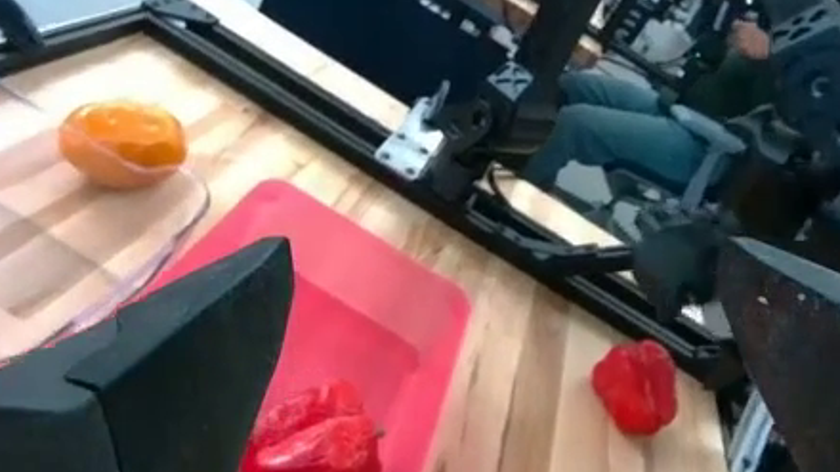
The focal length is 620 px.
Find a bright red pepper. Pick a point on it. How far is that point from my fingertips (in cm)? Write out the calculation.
Where the fingertips would meet: pixel (513, 270), depth ≈ 11.0 cm
Bright red pepper: pixel (632, 373), depth ≈ 54.5 cm
Ahead = object depth - fingertip depth = 54.5 - 11.0 = 43.5 cm
Right of the fingertips ≈ 14.6 cm
Down from the fingertips ≈ 16.8 cm
Total distance = √(ahead² + right² + down²) = √(43.5² + 14.6² + 16.8²) = 48.9 cm
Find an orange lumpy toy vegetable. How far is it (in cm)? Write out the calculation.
Location: (123, 146)
Opposite edges: (123, 102), (123, 188)
Apparent span = 188 - 102 = 86 px
Real span ≈ 6.5 cm
Depth = focal length × real span / apparent span = 620 × 6.5 / 86 = 46.9 cm
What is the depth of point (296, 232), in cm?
48.6
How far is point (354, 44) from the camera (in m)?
1.676
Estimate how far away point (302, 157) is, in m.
0.620
